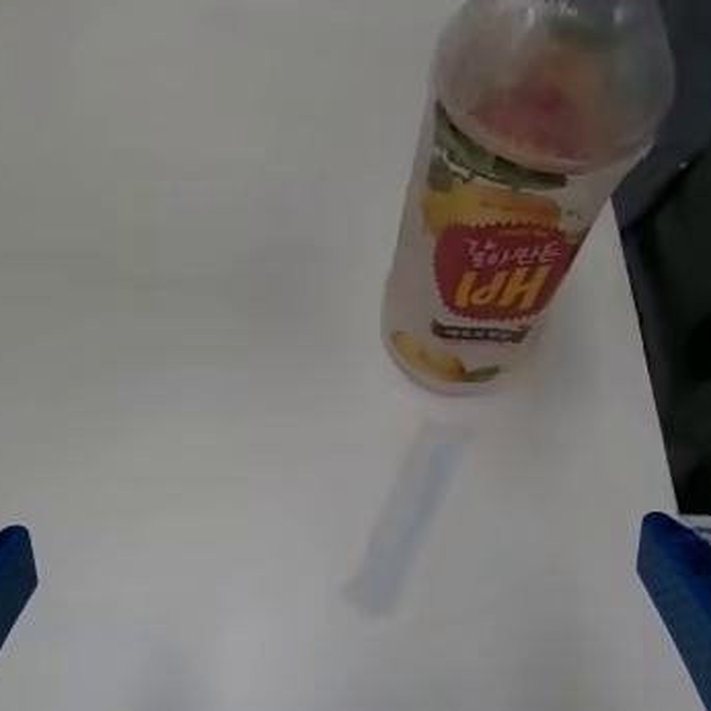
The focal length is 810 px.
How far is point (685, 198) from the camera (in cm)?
55.0
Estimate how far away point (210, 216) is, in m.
0.373
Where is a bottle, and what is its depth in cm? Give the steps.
Pixel: (533, 103)
Edge pixels: (440, 45), (633, 162)
Size in the image = sqrt((633 - 440)**2 + (162 - 45)**2) = 226 px
Actual size ~ 6.2 cm
Depth = focal length * actual size / size in the image = 810 * 6.2 / 226 = 22.2 cm
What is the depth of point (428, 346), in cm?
31.2
